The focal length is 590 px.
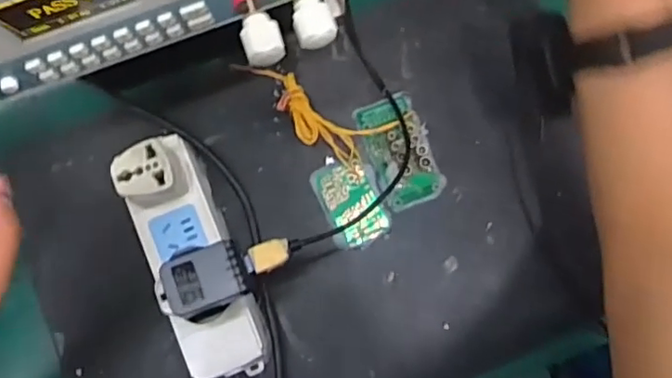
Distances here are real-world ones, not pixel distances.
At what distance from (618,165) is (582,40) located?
0.078 metres

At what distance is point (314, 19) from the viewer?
328mm

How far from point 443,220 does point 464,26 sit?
0.508 feet

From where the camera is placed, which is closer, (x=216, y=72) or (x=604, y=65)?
(x=604, y=65)

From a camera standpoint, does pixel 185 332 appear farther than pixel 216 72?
No

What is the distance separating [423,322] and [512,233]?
0.314ft

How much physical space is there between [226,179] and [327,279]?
0.107 metres

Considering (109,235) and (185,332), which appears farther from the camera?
(109,235)

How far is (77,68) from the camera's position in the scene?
0.350m

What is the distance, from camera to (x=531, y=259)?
0.439 metres

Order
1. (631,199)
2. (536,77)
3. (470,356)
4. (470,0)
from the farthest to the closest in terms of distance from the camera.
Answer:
(470,0) → (470,356) → (536,77) → (631,199)

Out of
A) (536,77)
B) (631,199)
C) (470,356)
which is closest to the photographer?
(631,199)

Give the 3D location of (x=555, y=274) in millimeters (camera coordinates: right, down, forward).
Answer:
(163, 63, 433)

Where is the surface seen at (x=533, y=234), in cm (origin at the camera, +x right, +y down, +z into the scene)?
(14.9, 3.4, 44.3)

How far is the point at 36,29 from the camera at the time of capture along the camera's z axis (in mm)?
317

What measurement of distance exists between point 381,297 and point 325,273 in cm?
4.5

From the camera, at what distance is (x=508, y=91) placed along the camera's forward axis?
1.488 feet

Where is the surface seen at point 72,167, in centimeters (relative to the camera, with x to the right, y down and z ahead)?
(-20.1, -1.6, 46.1)

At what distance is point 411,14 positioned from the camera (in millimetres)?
481

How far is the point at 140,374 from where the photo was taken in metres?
0.432

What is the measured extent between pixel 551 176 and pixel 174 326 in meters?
0.297

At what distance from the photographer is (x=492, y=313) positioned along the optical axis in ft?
1.410

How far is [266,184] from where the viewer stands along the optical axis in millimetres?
456
